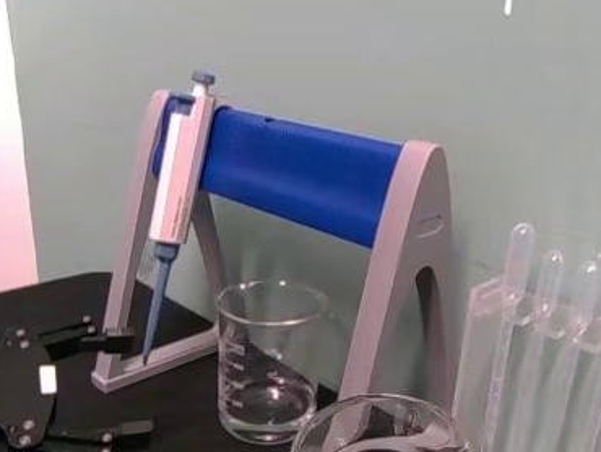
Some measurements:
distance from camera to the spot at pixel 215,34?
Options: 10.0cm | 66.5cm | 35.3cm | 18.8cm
66.5cm
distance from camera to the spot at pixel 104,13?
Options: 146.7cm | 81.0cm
81.0cm
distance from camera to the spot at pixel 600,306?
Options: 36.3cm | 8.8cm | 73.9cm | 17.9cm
36.3cm
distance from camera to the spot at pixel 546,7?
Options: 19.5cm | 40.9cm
40.9cm
